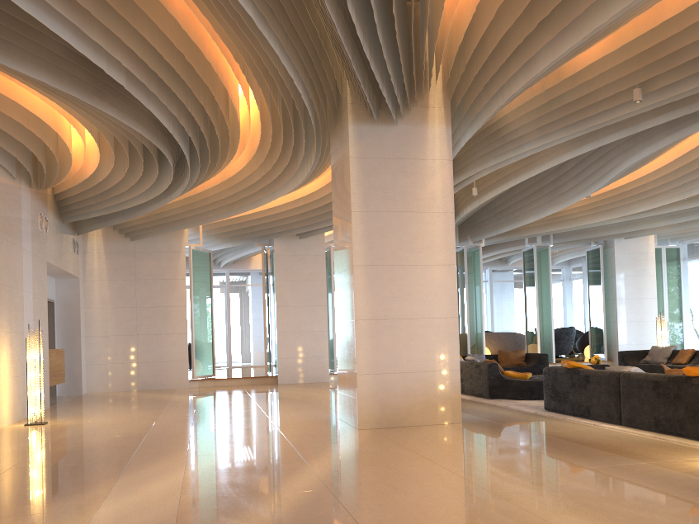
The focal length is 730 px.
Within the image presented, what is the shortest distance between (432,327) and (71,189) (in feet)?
27.4

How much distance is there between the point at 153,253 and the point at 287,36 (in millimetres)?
11844

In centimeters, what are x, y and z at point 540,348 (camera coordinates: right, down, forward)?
(511, 231, 1926)

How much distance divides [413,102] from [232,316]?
57.2 feet

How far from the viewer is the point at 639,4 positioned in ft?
19.8

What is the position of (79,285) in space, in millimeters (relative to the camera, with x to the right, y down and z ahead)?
(-6013, 552, 16691)

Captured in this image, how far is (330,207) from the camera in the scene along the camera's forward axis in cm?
1508

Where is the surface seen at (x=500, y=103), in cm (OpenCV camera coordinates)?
(163, -170, 798)

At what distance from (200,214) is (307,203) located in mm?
2202

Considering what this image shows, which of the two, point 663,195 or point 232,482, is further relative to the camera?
point 663,195

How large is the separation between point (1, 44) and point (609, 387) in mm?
6699

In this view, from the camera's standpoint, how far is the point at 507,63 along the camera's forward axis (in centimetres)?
742

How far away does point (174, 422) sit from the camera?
9.85 m

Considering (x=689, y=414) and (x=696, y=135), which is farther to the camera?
(x=696, y=135)

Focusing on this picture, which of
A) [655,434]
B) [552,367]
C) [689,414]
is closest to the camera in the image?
[689,414]

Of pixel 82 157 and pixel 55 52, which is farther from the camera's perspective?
pixel 82 157

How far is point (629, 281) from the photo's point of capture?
19667mm

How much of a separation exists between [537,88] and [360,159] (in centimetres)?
237

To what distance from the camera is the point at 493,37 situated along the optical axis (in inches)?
279

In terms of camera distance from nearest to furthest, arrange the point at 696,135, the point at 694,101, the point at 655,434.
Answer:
the point at 655,434 → the point at 694,101 → the point at 696,135

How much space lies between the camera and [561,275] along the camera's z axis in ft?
90.6

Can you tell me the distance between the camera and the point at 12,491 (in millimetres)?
5412

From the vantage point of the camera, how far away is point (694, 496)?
4.29 meters
